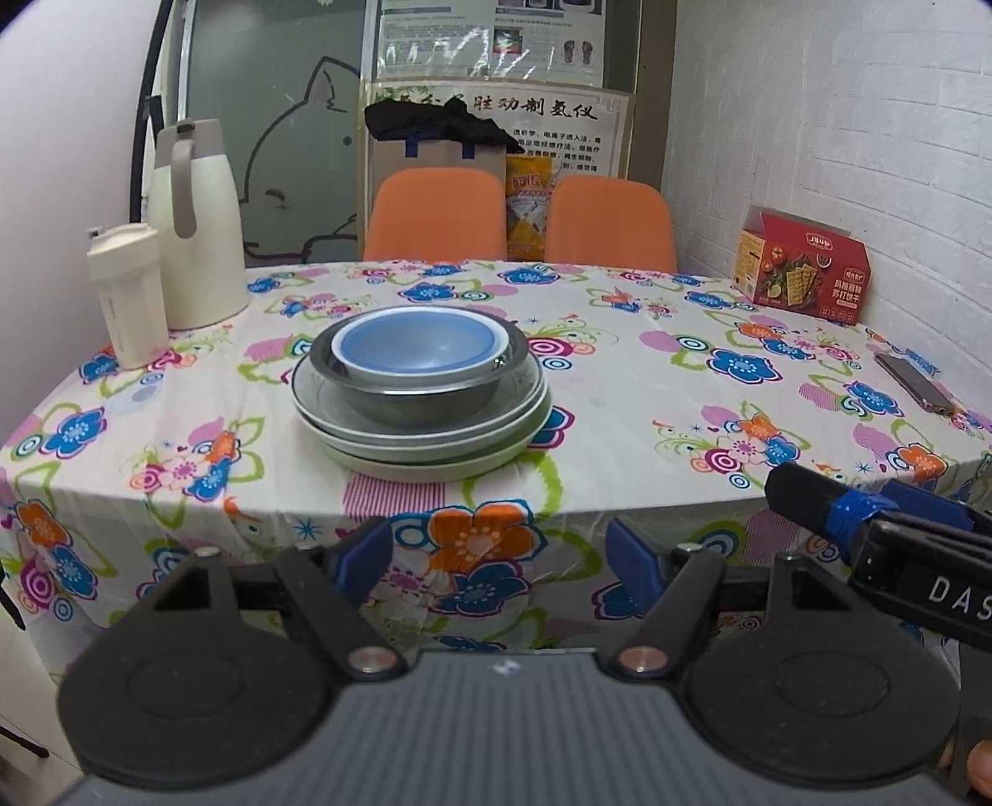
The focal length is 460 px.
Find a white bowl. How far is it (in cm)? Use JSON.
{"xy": [408, 345], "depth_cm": 33.2}
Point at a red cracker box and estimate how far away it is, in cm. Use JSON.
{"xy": [793, 264], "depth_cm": 62.5}
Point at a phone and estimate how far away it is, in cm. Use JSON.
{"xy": [897, 367], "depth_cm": 47.9}
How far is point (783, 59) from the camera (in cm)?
69.9
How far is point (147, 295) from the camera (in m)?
0.351
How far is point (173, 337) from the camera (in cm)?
43.6
